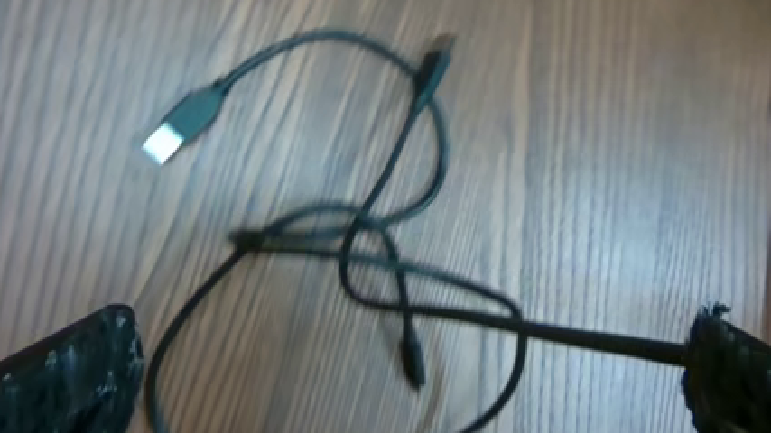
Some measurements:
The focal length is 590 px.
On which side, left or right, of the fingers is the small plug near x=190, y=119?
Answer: Left.
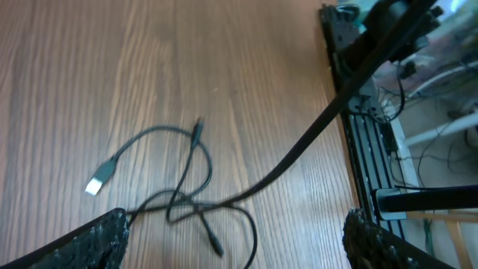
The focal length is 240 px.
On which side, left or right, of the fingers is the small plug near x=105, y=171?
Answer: Left.
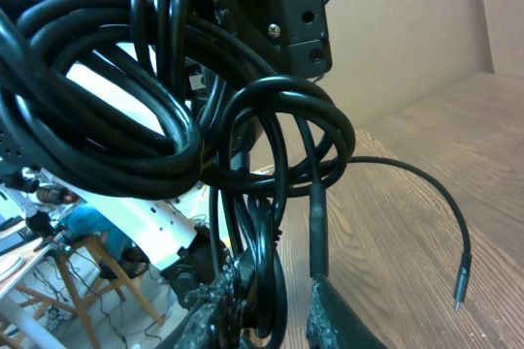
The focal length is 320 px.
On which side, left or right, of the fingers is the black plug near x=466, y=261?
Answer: Right.
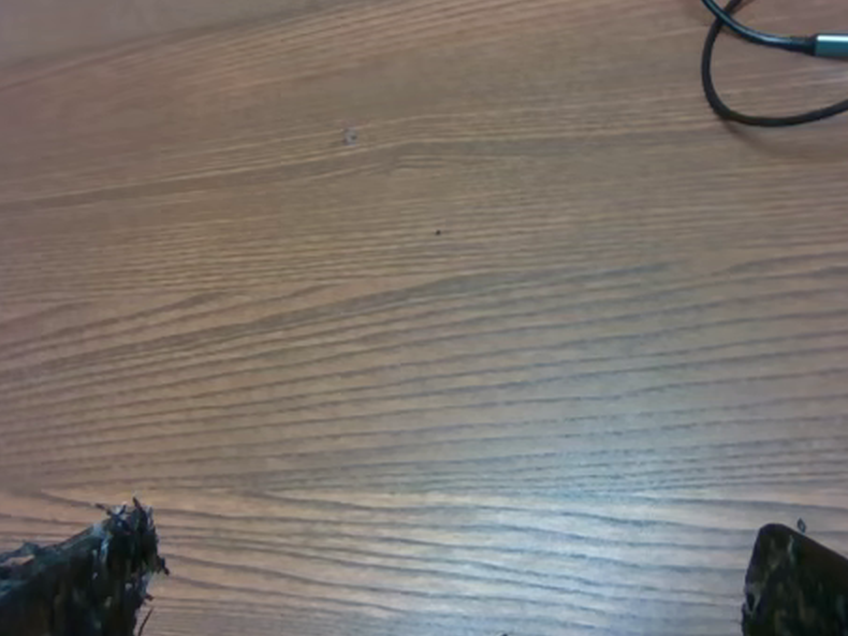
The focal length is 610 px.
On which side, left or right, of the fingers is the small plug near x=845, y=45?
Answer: Right.
